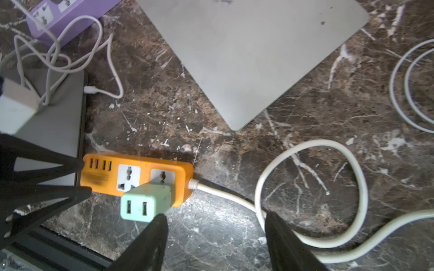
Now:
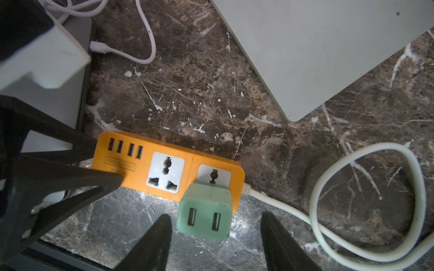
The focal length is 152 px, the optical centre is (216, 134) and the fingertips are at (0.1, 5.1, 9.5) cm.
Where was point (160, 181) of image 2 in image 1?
[125, 185]
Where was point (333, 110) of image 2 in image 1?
[275, 116]
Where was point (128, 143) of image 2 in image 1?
[102, 160]
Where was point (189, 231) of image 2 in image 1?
[128, 217]
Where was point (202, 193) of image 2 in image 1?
[139, 189]
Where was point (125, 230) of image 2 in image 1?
[115, 227]
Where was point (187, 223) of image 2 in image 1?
[126, 212]
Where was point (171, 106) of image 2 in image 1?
[143, 127]
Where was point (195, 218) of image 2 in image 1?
[131, 208]
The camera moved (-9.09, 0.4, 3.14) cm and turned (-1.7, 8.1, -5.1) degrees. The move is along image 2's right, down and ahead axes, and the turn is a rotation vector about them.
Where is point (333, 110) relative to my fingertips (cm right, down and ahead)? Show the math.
Match in image 1: (275, 116)
Lens distortion: small
Corrected for the turn = (275, 116) rotated by (1.7, -8.1, 5.1) degrees = (253, 116)
Shift in x = 253 - 333 = -80 px
Pixels from centre = 253 - 216 = 37 px
Depth = (focal length * move right - pixels from centre * move ahead) / shift = (152 * (-9.09) - 37 * 3.14) / (-80) = (-1381.68 - 116.18) / (-80) = -1497.86 / (-80) = 18.7 cm
Right of the camera ≈ 14.4 cm
Down from the camera ≈ -2.7 cm
From the fingertips = (right, down, depth) - fingertips = (14.4, -2.7, 18.7) - (0.1, 5.1, 9.5) = (14.3, -7.8, 9.2) cm
Would the fingertips close on that exact spot? no
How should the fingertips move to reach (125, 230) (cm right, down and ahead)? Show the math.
Match in image 1: (115, 227)
Lens distortion: small
Corrected for the turn = (115, 227) rotated by (1.7, -8.1, 5.1) degrees = (74, 220)
Shift in x = 74 - 125 = -51 px
Pixels from centre = 74 - 216 = -142 px
Depth = (focal length * move right - pixels from centre * move ahead) / shift = (152 * (-9.09) - (-142) * 3.14) / (-51) = (-1381.68 - (-445.88)) / (-51) = -935.8 / (-51) = 18.3 cm
Right of the camera ≈ -11.0 cm
Down from the camera ≈ 10.8 cm
From the fingertips = (right, down, depth) - fingertips = (-11.0, 10.8, 18.3) - (0.1, 5.1, 9.5) = (-11.1, 5.7, 8.8) cm
Would the fingertips close on that exact spot? no
